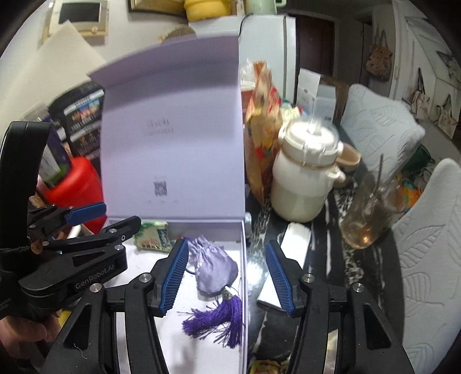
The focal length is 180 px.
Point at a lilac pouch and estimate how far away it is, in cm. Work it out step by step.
Position in the image: (213, 267)
Endpoints: (193, 269), (229, 255)
Size in the image = √((229 − 193)² + (269 − 255)²) = 39 px
True size ≈ 4.9 cm
Depth = focal length × true size ÷ size in the image = 180 × 4.9 ÷ 39 = 22.6 cm
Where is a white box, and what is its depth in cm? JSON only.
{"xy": [243, 259], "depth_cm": 20.3}
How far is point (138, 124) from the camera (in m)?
0.214
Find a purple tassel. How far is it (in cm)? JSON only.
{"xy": [219, 322], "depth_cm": 18.2}
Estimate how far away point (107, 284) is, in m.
0.214
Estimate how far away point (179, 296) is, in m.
0.211
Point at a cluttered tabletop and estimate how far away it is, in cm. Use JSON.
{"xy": [326, 230], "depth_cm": 26.8}
